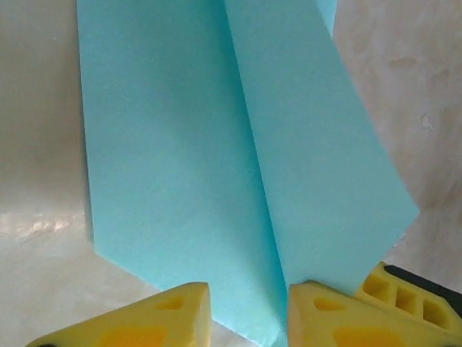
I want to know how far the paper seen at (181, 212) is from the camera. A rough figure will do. roughly 147 mm
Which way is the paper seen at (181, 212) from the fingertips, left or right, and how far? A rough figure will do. left by 24 mm
